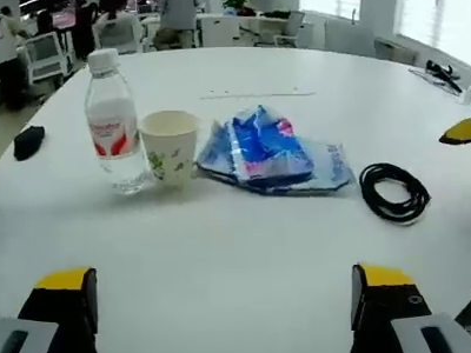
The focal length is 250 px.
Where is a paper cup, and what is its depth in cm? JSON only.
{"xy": [170, 147], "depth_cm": 27.3}
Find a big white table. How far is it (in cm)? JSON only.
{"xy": [227, 267], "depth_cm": 22.7}
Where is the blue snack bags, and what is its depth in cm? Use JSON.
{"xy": [270, 154], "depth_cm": 32.2}
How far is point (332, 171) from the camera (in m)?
0.325
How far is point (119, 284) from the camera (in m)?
0.204
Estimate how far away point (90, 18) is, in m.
2.705
